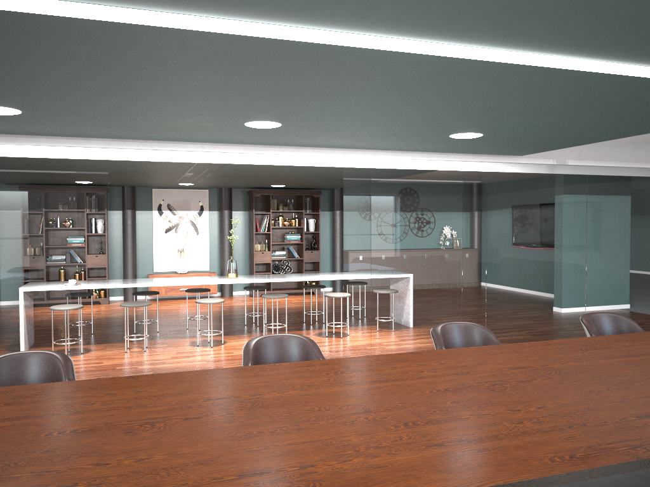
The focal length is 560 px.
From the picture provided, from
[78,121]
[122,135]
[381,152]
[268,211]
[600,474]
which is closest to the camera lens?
[600,474]

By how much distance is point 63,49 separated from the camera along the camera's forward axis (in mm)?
2160

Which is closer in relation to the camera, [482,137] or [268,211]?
[482,137]

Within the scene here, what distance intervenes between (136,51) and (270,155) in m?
2.76

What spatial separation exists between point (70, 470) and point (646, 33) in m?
2.32

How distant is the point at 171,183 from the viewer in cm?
933

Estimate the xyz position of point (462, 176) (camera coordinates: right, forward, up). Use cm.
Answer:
(136, 559, 67)

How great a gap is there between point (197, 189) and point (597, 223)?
6937 millimetres

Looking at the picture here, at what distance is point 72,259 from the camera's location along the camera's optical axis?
447 cm

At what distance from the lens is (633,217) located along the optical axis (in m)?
6.31

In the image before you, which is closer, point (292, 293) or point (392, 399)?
point (392, 399)

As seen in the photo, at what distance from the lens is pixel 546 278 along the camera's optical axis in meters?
5.96

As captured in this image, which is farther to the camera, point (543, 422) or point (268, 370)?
point (268, 370)

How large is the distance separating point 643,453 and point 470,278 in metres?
4.12

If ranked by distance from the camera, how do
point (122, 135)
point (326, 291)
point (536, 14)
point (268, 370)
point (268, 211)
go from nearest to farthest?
1. point (536, 14)
2. point (268, 370)
3. point (122, 135)
4. point (268, 211)
5. point (326, 291)

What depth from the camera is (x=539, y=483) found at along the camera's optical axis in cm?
144

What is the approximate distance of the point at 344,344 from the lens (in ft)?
17.2

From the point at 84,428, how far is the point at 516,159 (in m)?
4.94

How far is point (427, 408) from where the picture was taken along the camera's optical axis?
1987mm

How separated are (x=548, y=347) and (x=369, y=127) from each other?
6.24 feet

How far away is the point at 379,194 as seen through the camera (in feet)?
17.4

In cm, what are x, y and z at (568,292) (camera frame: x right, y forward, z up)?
(262, 605, -52)

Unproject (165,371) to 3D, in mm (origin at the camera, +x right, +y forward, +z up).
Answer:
(-1475, 5202, -1182)
